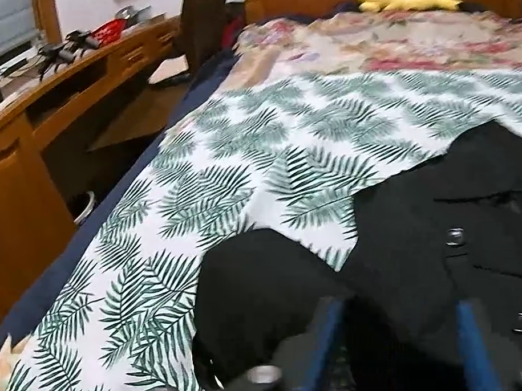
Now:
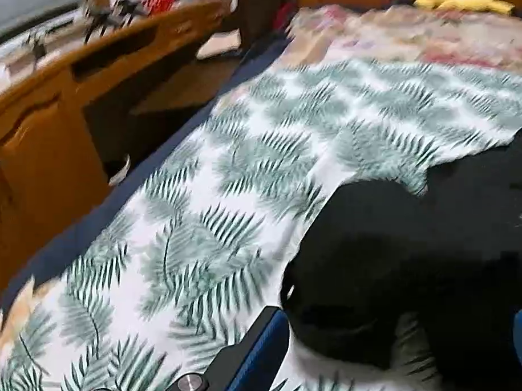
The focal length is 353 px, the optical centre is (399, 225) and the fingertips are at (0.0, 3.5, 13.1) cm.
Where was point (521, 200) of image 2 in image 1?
[453, 217]
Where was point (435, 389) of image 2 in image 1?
out of view
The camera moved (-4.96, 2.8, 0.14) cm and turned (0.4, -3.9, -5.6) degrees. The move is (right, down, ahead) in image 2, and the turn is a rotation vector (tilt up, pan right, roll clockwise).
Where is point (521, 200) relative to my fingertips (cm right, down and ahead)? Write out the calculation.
Same point in image 1: (453, 217)
Lens distortion: too large to triangulate
Depth by eye: about 35.4 cm
Right of the camera: about 12.7 cm
Down from the camera: about -2.5 cm
From the fingertips = (right, down, depth) - fingertips = (12.7, -2.5, 35.4) - (0.0, 3.5, 13.1) = (12.7, -6.0, 22.3) cm
Between the fingers? no
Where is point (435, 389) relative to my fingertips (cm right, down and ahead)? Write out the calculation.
Same point in image 1: out of view, so can't triangulate
Depth by eye: about 21.5 cm
Right of the camera: about 2.4 cm
Down from the camera: about 10.9 cm
From the fingertips = (right, down, depth) - fingertips = (2.4, 10.9, 21.5) - (0.0, 3.5, 13.1) = (2.4, 7.4, 8.4) cm
Between the fingers? no
